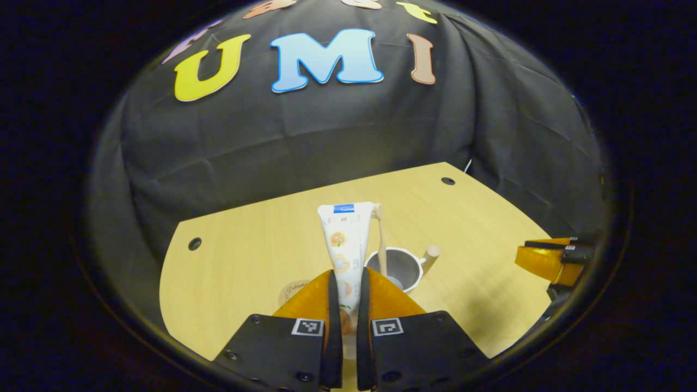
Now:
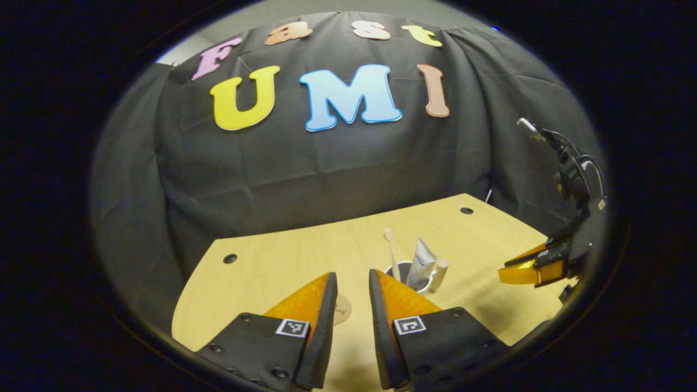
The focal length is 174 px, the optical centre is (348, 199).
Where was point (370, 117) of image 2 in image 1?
[347, 77]
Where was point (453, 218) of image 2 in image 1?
[435, 188]
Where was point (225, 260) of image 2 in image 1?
[190, 246]
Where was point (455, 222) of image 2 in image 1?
[437, 194]
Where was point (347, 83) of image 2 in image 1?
[324, 44]
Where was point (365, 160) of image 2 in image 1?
[338, 122]
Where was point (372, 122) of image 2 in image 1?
[348, 82]
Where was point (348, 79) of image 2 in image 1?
[325, 41]
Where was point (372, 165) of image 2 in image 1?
[346, 128]
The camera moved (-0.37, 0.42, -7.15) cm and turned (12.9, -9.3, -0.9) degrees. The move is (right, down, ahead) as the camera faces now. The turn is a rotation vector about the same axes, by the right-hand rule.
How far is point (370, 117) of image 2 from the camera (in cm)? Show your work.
In image 1: (347, 77)
Lens distortion: too large to triangulate
Depth by eye ~ 64.8 cm
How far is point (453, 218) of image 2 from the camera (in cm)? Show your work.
In image 1: (435, 188)
Lens distortion: too large to triangulate
Depth by eye ~ 59.4 cm
